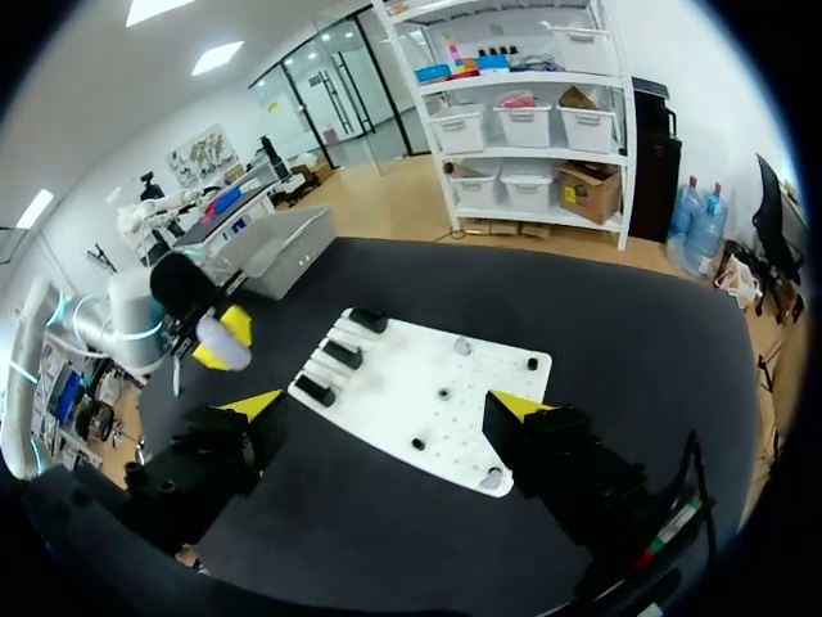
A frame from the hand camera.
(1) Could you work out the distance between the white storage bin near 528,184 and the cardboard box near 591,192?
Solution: 14.6 inches.
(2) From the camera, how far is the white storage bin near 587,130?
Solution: 33.5 inches.
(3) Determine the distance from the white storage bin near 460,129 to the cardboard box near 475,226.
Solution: 27.9 inches.
